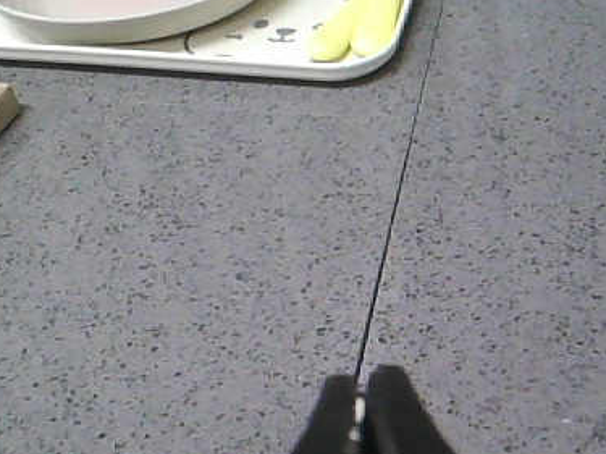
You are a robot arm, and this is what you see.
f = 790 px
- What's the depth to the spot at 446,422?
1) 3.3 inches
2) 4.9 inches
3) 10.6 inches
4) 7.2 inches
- 3)
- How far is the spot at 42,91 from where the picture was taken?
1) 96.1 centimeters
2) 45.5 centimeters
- 2)
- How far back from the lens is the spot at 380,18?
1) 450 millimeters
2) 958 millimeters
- 1)
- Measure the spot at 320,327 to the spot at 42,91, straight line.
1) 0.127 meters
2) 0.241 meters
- 2)
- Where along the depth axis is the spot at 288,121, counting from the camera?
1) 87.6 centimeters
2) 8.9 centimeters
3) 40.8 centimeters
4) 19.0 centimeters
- 3)
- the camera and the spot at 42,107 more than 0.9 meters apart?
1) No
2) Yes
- 1)
